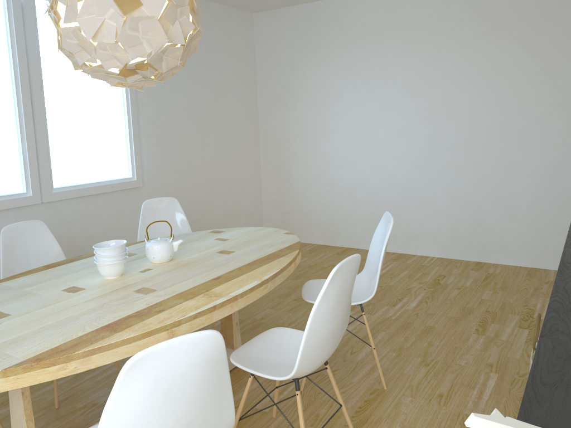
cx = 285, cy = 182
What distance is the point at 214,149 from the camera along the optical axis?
529 cm

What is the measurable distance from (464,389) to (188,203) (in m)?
3.19

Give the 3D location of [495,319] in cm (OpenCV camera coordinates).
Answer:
(145, 94, 342)

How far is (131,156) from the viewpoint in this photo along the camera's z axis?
4309mm

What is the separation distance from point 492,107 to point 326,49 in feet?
6.02

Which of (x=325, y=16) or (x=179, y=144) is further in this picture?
(x=325, y=16)

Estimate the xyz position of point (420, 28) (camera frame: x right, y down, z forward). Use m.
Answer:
(1.31, -1.50, 4.79)

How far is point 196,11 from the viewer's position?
2125mm

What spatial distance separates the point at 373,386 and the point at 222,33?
400 cm

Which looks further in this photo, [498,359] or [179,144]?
[179,144]

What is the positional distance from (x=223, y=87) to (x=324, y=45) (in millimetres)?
1190

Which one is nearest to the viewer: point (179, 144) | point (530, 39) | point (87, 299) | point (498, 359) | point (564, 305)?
point (564, 305)

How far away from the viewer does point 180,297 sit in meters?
1.99

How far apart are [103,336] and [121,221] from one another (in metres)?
2.77

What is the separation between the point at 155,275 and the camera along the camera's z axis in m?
2.30

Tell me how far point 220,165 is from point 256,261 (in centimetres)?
302

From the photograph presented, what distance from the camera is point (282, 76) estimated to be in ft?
18.7

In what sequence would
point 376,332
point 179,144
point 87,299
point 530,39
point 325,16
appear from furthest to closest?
point 325,16 > point 179,144 > point 530,39 > point 376,332 > point 87,299

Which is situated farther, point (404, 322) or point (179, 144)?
point (179, 144)

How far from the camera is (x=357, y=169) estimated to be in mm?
5332

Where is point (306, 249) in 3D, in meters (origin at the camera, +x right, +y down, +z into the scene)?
(0.23, 0.75, 5.48)

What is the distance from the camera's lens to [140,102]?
4413 mm

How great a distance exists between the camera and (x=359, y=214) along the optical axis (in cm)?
538
